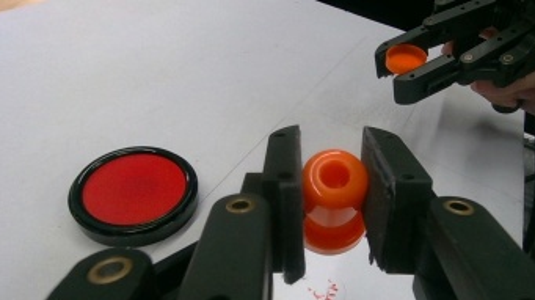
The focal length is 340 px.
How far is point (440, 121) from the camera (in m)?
0.323
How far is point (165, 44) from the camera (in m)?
0.333
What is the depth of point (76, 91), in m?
0.263
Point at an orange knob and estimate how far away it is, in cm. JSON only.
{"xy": [333, 170], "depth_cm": 9.8}
